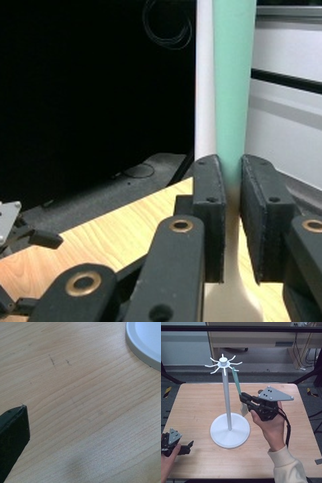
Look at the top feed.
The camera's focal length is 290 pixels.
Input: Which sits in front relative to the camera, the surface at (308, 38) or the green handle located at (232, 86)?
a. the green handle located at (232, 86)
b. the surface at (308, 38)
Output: a. the green handle located at (232, 86)
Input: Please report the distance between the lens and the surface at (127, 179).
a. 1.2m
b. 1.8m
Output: b. 1.8m
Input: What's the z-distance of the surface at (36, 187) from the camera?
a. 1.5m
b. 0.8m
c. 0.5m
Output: a. 1.5m
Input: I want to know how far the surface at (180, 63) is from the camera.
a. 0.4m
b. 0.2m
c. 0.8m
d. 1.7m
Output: d. 1.7m
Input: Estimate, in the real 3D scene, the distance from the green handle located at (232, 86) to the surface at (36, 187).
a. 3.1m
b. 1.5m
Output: b. 1.5m
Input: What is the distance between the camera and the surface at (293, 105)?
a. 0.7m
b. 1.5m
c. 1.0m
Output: b. 1.5m
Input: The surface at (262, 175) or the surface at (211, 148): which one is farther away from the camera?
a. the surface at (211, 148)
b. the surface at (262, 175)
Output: a. the surface at (211, 148)
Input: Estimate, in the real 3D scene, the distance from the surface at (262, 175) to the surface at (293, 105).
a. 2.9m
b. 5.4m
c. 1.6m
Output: c. 1.6m
